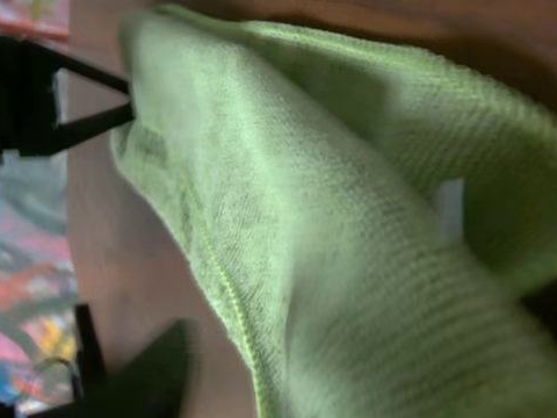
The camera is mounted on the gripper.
Prompt: What's the distance to the surface at 470,281 from the camera position, in inches? Digits only.
Response: 2.5

Prompt: Of the two, the surface at 142,292 and the surface at 7,336, which one is farther back?
Response: surface at 7,336

Prompt: Depth of the surface at 301,303 from the viewer, in inches? Digits only.
Response: 3.7

Prompt: How far back from the lens is the surface at 122,372, in inches? Digits only.
Response: 2.6

Prompt: Of the surface at 105,105 and the surface at 1,202, which has the smaller depth?
Response: surface at 105,105

